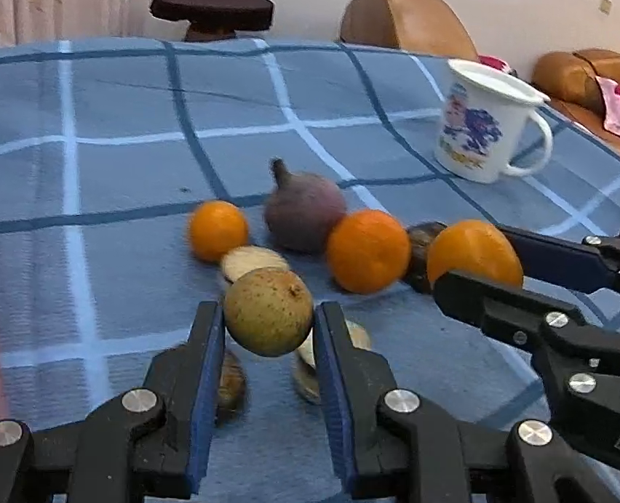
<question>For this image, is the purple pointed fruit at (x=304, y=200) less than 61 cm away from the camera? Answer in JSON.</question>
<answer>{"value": true}</answer>
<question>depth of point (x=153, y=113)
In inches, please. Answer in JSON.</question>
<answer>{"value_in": 14.5}</answer>
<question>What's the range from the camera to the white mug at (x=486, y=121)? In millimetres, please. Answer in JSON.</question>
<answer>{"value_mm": 367}</answer>
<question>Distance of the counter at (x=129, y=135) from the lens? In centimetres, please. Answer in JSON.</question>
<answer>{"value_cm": 34.5}</answer>
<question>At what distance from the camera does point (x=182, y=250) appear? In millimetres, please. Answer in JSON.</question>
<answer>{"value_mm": 258}</answer>
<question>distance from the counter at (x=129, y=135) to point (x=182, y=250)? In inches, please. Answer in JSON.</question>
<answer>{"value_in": 5.9}</answer>
